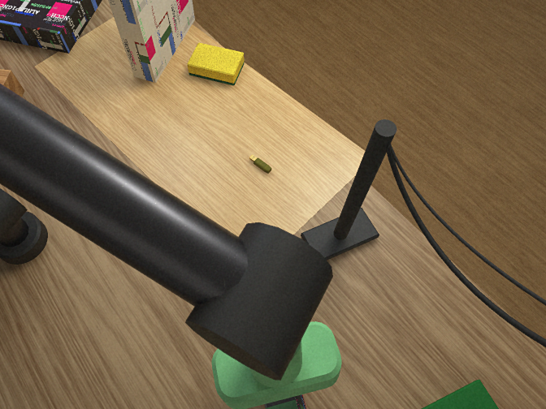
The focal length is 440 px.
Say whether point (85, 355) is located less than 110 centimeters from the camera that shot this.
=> yes
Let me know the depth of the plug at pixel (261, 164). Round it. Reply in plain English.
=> Depth: 78 centimeters.
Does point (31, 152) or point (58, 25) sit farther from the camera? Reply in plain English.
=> The more distant is point (58, 25).
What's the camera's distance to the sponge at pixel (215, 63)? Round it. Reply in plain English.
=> Somewhere near 86 centimeters.
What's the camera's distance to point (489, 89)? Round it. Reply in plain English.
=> 197 centimeters from the camera.
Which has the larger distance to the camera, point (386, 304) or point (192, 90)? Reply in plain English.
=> My answer is point (192, 90).
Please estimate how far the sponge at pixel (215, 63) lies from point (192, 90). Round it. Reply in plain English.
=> Around 7 centimeters, point to point.
